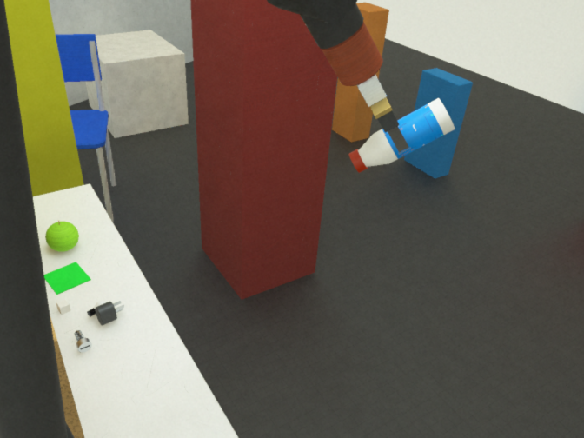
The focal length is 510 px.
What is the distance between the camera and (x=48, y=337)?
427mm

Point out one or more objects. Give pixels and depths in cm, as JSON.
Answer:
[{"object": "tile", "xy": [66, 277], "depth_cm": 96.4}, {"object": "bottle", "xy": [413, 133], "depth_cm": 66.8}, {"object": "bolt", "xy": [82, 341], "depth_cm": 81.2}]

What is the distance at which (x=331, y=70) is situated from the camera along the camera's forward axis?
72.86 inches

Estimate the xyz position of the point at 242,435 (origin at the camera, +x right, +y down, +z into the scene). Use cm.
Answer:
(-16.3, 71.6, 168.8)

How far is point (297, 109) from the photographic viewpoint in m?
1.856

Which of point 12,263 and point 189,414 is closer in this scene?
point 12,263

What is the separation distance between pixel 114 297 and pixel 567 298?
7.024 feet

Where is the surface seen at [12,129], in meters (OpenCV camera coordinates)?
(-0.183, -0.058, 0.328)

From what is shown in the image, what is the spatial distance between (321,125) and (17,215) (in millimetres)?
1672

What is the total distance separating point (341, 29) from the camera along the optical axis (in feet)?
1.861

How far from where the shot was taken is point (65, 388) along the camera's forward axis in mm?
604

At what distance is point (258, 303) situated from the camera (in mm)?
2207

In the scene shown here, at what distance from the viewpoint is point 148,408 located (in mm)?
747

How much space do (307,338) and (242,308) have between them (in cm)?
31.3

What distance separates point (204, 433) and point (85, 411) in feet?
0.588

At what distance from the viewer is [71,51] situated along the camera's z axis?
2480 millimetres
